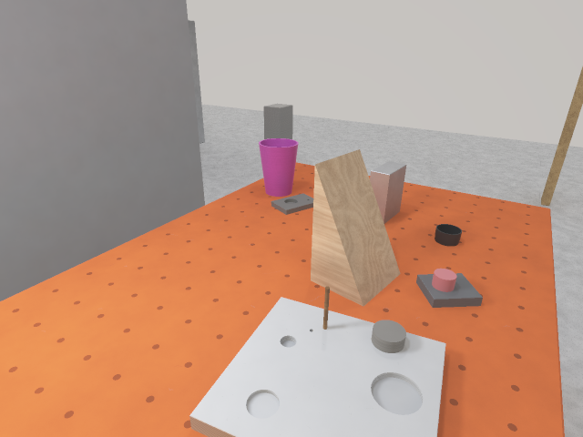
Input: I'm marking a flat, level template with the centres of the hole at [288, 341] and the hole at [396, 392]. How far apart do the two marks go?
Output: 4.4 inches
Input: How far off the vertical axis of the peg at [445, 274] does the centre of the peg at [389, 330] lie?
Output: 5.5 inches
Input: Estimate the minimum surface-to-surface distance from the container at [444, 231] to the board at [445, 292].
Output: 3.9 inches
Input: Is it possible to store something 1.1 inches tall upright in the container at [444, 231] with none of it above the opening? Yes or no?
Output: no
